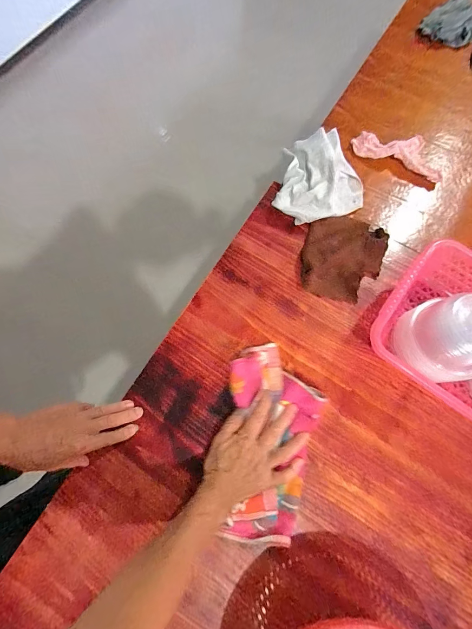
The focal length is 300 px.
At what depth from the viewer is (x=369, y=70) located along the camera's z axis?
0.636 meters

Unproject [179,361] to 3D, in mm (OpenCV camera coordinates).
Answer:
(-90, 75, 484)

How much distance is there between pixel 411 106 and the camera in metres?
0.622

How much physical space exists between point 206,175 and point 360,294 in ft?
3.634

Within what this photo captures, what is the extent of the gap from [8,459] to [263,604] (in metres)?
0.363

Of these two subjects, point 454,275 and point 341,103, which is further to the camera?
point 341,103

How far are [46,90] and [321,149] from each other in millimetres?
1596

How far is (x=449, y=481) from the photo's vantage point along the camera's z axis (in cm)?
42.8

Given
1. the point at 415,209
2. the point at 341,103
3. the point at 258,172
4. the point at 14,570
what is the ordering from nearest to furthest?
the point at 14,570 < the point at 415,209 < the point at 341,103 < the point at 258,172

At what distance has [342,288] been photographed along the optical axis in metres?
0.507

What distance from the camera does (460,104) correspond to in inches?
24.42

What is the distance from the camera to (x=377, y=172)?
1.878 ft

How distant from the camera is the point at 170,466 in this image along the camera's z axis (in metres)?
0.439

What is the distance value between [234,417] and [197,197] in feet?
3.914

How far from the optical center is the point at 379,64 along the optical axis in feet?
2.093

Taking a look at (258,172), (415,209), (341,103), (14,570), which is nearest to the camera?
(14,570)

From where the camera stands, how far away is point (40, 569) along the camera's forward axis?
0.404 metres

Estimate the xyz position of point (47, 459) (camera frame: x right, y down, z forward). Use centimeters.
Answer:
(-22.9, 17.6, 37.0)

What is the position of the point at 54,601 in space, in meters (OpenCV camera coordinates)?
(-0.234, 0.369, 0.391)

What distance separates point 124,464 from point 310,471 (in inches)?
10.55

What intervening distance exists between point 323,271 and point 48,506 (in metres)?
0.540

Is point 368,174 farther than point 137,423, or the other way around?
point 368,174

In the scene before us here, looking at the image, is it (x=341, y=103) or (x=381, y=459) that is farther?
(x=341, y=103)
